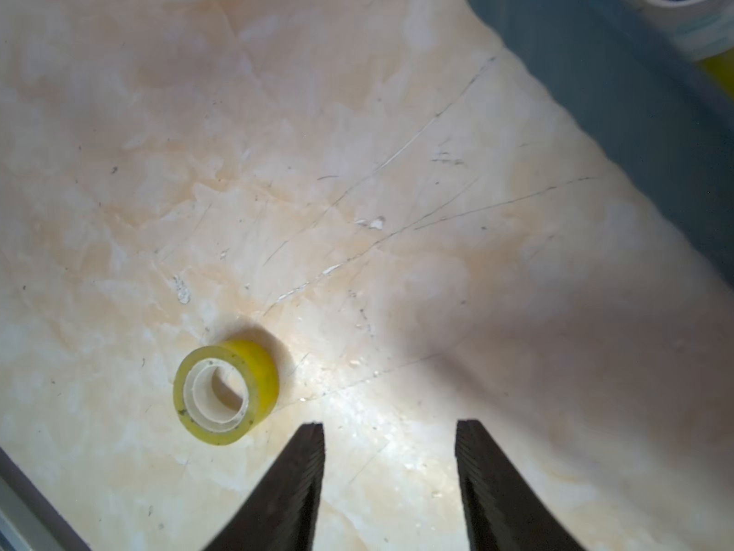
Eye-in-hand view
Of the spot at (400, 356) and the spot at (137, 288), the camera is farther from the spot at (137, 288).
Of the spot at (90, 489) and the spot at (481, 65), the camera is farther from the spot at (90, 489).
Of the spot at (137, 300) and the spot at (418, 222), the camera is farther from the spot at (137, 300).
